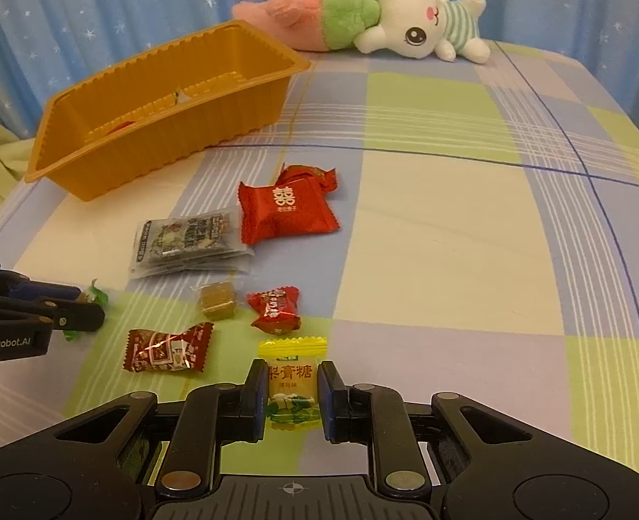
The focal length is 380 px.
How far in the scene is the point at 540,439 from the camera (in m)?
0.063

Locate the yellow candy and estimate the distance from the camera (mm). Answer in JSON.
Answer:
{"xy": [292, 375], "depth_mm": 137}

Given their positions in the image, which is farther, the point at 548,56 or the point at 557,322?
the point at 548,56

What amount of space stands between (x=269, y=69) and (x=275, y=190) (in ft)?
0.635

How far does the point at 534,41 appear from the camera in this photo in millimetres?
562

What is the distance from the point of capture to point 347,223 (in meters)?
0.271

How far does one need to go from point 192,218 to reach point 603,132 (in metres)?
0.456

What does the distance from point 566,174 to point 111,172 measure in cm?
41.8

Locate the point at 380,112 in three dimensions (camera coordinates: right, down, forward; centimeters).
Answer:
(6.4, -15.2, 37.1)

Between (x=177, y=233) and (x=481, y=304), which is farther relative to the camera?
(x=177, y=233)

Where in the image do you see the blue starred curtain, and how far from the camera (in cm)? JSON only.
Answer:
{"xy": [88, 1], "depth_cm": 62.0}

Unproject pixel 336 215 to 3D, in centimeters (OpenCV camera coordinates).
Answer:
(1.3, -3.3, 27.9)

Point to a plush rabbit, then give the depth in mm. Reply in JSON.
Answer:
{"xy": [411, 21], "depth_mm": 424}

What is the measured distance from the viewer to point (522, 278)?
0.230 m

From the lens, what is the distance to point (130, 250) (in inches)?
10.70

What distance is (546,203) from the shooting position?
0.274 meters

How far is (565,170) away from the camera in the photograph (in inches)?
11.80

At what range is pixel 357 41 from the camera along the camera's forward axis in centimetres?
46.3

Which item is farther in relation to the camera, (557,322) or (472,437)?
(557,322)

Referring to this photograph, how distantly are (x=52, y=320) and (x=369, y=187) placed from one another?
23.8cm
